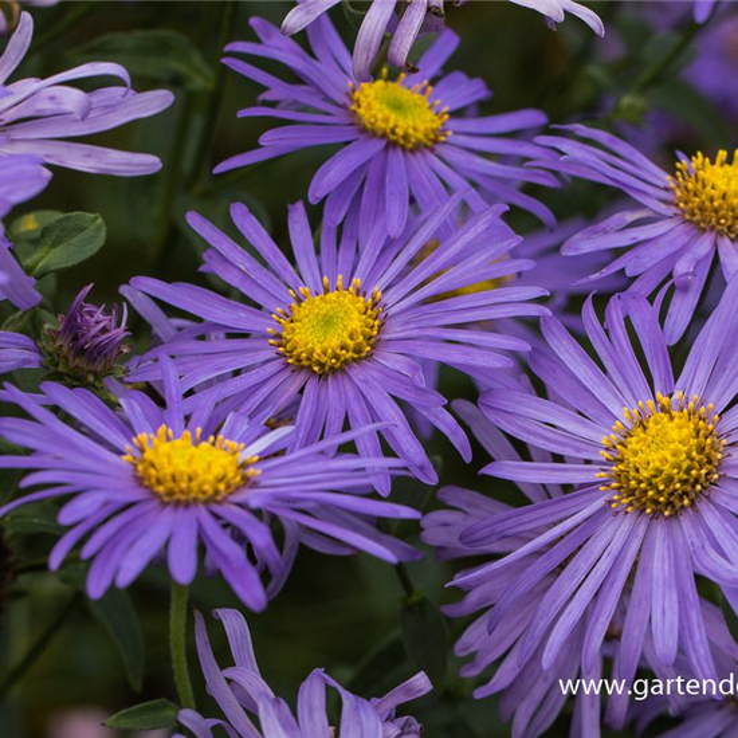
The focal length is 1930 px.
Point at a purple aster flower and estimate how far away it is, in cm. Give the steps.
Location: (345, 325)
Endpoints: (132, 373), (542, 313)
Apparent span = sqrt((542 - 132)**2 + (373 - 313)**2) = 414 px
Real span ~ 4.6 cm
Distance from the camera = focal length * real span / apparent span = 1930 * 4.6 / 414 = 21.4 cm
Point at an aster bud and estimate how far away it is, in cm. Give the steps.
Location: (86, 342)
Endpoints: (59, 377), (124, 305)
Apparent span = sqrt((124 - 59)**2 + (377 - 305)**2) = 97 px
Real span ~ 1.0 cm
Distance from the camera = focal length * real span / apparent span = 1930 * 1.0 / 97 = 19.9 cm
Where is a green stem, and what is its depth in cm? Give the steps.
Location: (180, 644)
Endpoints: (176, 583), (184, 706)
Apparent span = sqrt((184 - 176)**2 + (706 - 583)**2) = 123 px
Real span ~ 1.2 cm
Distance from the camera = focal length * real span / apparent span = 1930 * 1.2 / 123 = 18.8 cm
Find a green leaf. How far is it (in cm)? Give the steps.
Location: (153, 57)
Endpoints: (75, 48), (212, 71)
Apparent span = sqrt((212 - 75)**2 + (71 - 48)**2) = 139 px
Real span ~ 1.8 cm
Distance from the camera = focal length * real span / apparent span = 1930 * 1.8 / 139 = 25.0 cm
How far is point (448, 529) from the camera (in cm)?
21.6
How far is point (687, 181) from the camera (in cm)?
23.7
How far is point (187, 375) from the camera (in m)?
0.208
